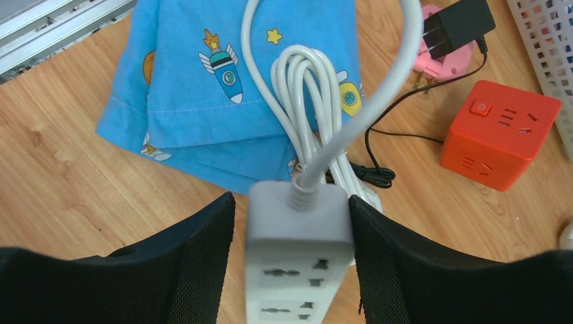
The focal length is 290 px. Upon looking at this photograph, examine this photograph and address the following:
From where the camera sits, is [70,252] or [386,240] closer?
[386,240]

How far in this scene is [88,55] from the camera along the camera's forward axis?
0.702 ft

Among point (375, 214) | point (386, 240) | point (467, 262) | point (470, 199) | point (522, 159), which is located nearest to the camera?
point (467, 262)

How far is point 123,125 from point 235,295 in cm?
15.9

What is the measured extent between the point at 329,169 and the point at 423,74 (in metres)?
0.132

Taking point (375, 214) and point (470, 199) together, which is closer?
point (375, 214)

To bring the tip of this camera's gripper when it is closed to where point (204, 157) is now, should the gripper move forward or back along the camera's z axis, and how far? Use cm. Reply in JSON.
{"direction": "forward", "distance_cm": 7.5}

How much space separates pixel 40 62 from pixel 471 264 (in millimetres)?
288

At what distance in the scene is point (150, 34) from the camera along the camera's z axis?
20.4 cm

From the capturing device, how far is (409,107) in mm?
275

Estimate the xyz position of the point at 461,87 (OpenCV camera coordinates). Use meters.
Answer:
(0.168, -0.077, 0.287)

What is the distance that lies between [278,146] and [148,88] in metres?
0.105

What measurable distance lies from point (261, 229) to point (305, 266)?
2.9 centimetres

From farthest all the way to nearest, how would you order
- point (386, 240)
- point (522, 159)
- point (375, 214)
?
point (522, 159)
point (375, 214)
point (386, 240)

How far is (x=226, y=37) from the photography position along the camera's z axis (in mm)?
218

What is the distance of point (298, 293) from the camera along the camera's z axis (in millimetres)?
147

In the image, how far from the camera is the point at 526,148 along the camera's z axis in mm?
204

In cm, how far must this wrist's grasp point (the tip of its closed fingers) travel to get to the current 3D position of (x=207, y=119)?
10.6

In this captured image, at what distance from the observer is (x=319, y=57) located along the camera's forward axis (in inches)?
8.50

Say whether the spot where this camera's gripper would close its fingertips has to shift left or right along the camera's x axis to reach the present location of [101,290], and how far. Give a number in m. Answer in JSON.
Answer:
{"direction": "left", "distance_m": 0.032}

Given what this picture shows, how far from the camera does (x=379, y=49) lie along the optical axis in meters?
0.266

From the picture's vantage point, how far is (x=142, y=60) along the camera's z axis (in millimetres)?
205

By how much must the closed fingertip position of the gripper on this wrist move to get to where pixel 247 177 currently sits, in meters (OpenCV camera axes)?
(-0.034, -0.009, 0.083)

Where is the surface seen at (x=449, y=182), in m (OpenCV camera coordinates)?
(0.157, 0.017, 0.288)

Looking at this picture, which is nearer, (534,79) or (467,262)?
(467,262)

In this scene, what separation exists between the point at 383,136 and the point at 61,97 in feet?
0.858

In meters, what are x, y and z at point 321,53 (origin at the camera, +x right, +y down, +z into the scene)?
(0.023, -0.083, 0.217)
